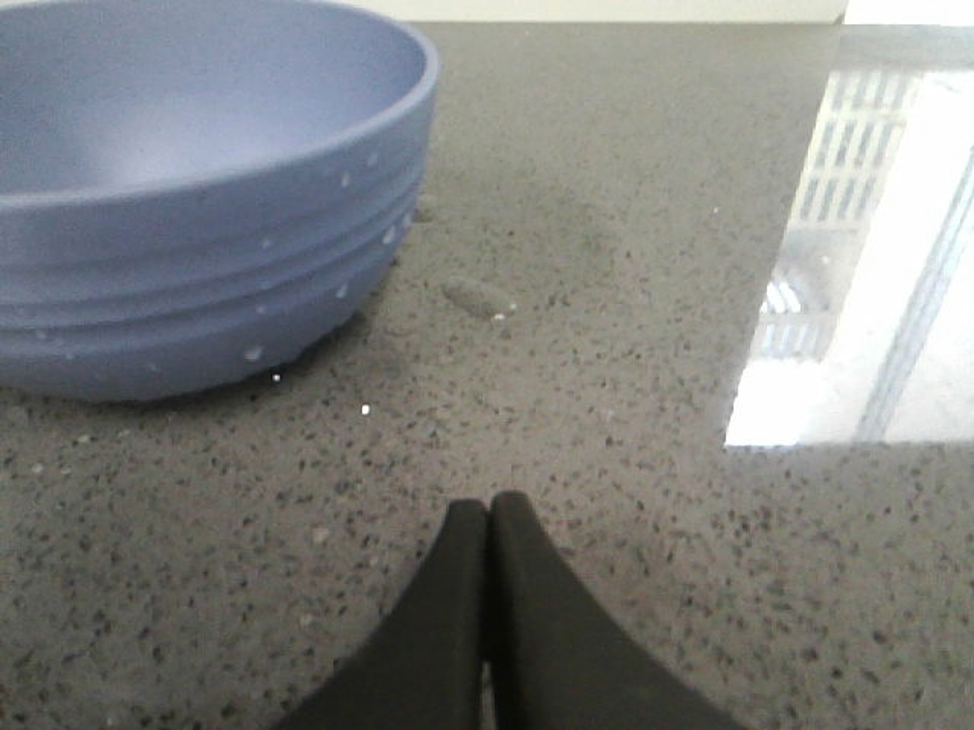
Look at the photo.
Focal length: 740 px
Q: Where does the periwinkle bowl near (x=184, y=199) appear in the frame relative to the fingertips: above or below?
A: Above.
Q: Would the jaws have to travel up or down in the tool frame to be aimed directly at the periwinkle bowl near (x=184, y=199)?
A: Up.
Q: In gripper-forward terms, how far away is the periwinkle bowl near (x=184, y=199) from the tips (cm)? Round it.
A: 2 centimeters.
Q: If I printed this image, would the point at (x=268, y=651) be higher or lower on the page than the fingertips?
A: Lower.
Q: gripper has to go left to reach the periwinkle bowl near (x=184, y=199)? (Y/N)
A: Y.
